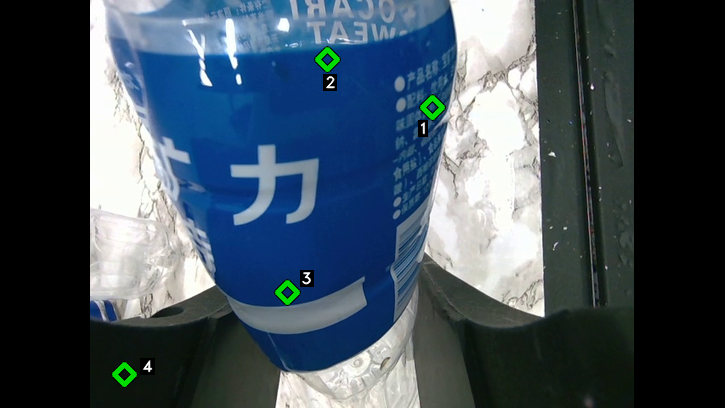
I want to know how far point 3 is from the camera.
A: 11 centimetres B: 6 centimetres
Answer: B
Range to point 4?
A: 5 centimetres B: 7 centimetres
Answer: A
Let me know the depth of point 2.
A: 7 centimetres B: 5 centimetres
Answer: B
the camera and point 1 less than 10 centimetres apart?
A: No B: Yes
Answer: B
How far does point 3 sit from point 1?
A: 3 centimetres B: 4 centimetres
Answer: B
